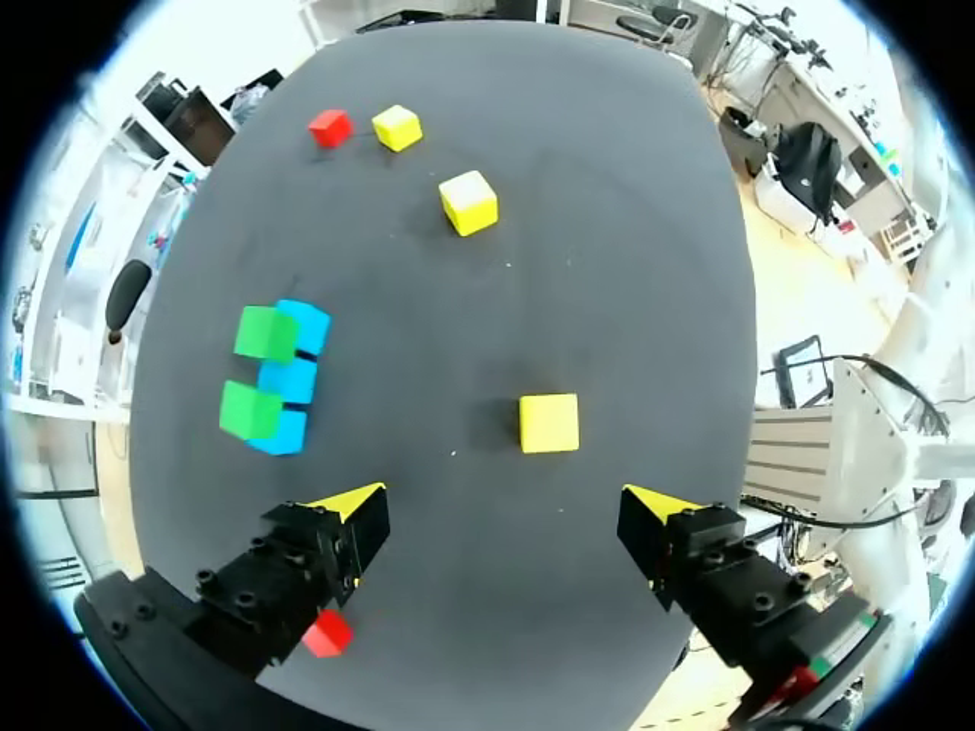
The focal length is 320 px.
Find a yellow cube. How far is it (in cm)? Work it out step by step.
Position in the image: (547, 424)
Opposite edges: (547, 395), (550, 453)
Size in the image = sqrt((550 - 547)**2 + (453 - 395)**2) = 58 px
Real size ~ 3.1 cm
Distance = focal length * real size / size in the image = 320 * 3.1 / 58 = 17.1 cm
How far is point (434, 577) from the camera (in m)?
0.181
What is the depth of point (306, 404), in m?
0.198
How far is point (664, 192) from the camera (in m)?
0.225
